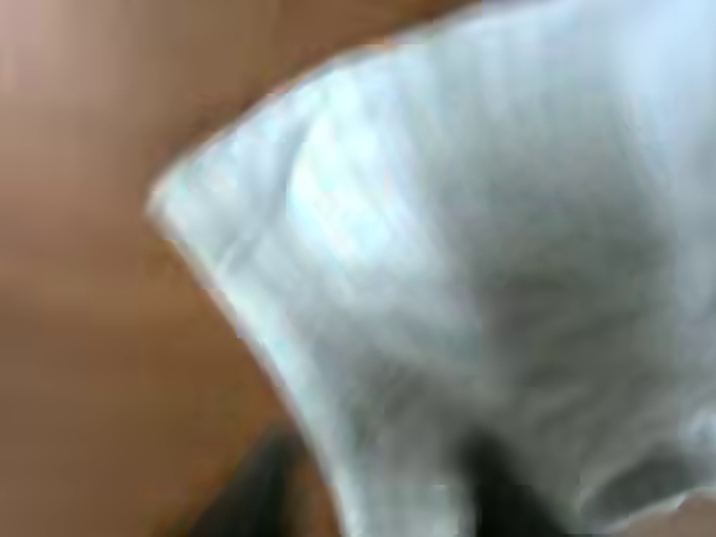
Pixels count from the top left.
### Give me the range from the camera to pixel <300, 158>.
Roughly 5.5 in.

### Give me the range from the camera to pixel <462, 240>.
Roughly 6.1 in.

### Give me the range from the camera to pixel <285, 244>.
Roughly 5.8 in.

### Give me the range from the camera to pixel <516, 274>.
Roughly 6.3 in.

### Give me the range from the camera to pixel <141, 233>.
Roughly 5.5 in.

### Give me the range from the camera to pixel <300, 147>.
Roughly 5.5 in.

